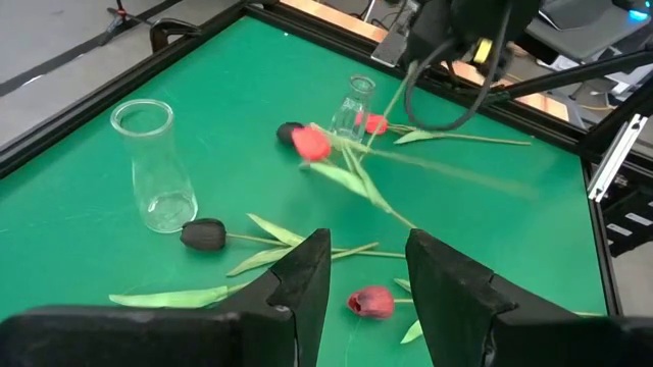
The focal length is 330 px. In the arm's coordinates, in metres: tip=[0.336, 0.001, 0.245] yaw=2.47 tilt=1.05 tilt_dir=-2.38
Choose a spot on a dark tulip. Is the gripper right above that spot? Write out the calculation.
Dark tulip: at (202, 232)
Going straight down, the gripper lands: below the picture
Error right in the picture ≈ -0.091 m
Error up in the picture ≈ 0.121 m
Picture right, in the arm's axes = (cos(yaw), sin(yaw)) = (cos(2.47), sin(2.47)) = (-0.783, 0.622)
Picture up, in the arm's axes = (-sin(yaw), cos(yaw)) = (-0.622, -0.783)
Move = error right × picture right + error up × picture up = -0.091 × (-0.783, 0.622) + 0.121 × (-0.622, -0.783) = (-0.004, -0.151) m
Goal = tip + move = (0.336, 0.001) + (-0.004, -0.151) = (0.332, -0.150) m
Length of the move = √((-0.004)² + (-0.151)²) = 0.151 m
Lined up (within 0.02 m)? 0.151 ≥ 0.02, so no
